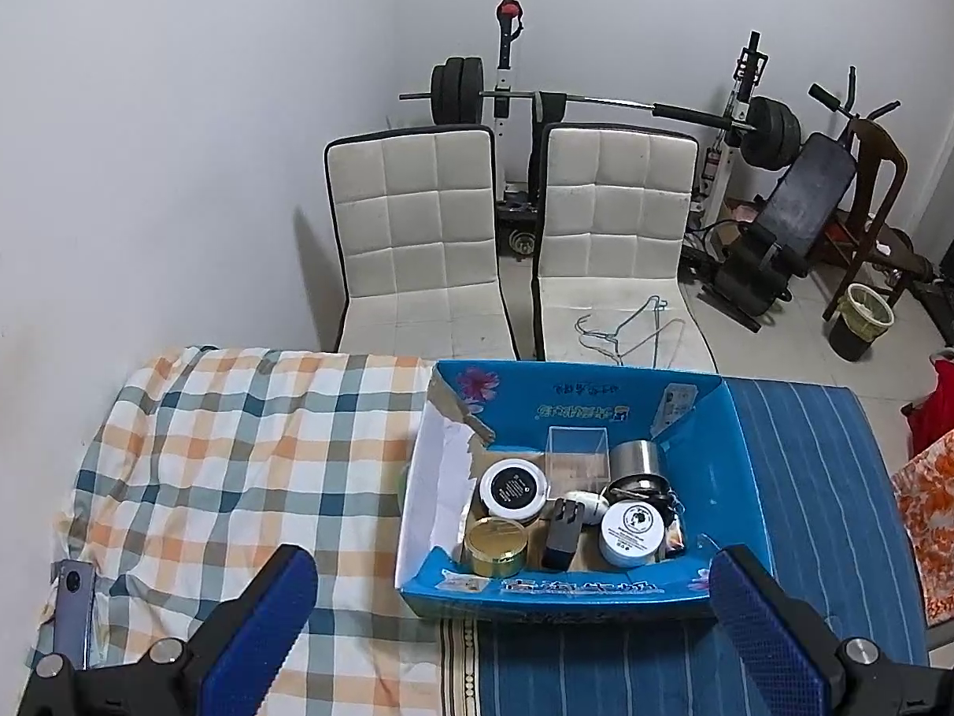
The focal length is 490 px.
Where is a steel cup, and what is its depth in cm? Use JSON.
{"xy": [636, 465], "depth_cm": 49.5}
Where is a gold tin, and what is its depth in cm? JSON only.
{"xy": [495, 547], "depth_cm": 45.6}
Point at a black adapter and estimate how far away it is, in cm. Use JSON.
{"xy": [560, 536], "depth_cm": 46.4}
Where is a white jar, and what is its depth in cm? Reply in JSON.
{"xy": [630, 529], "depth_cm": 47.7}
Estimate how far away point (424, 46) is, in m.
1.56
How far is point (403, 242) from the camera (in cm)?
112.0
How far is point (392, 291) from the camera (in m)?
1.20
